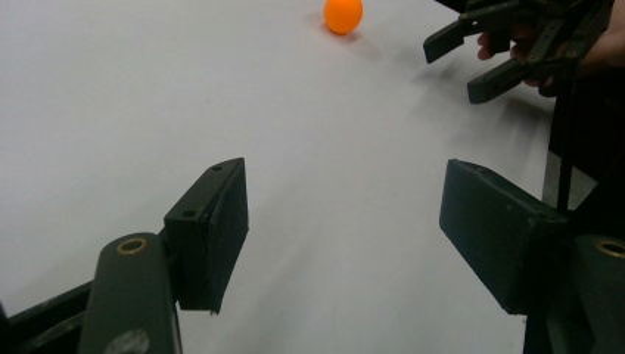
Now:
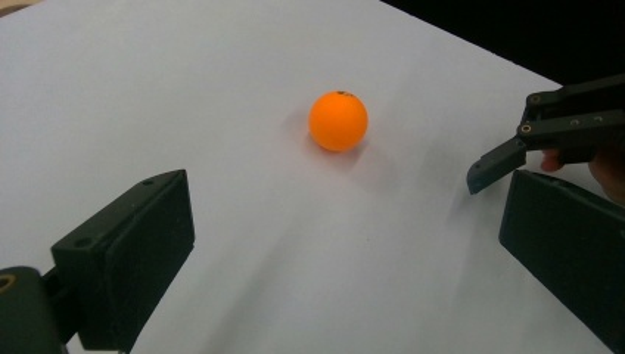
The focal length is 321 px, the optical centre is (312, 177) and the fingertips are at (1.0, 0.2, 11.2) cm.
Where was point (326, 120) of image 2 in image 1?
[335, 9]
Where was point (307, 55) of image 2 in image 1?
out of view
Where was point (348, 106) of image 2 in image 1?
[351, 1]
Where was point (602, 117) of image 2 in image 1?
[507, 4]
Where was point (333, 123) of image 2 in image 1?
[340, 11]
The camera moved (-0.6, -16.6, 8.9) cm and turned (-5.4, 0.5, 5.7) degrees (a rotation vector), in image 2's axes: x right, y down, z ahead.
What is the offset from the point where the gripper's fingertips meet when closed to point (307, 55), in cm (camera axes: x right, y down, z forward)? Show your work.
Match in image 1: out of view, so can't triangulate
Estimated depth ~ 27.9 cm
Right of the camera = (x - centre x) * depth / focal length = (307 - 312) * 27.9 / 321 = -0.4 cm
Down from the camera = (y - centre y) * depth / focal length = (55 - 177) * 27.9 / 321 = -10.6 cm
Offset = (right, down, depth) - fingertips = (-0.4, -10.6, 27.9) - (1.0, 0.2, 11.2) = (-1.4, -10.8, 16.7) cm
Between the fingers? no
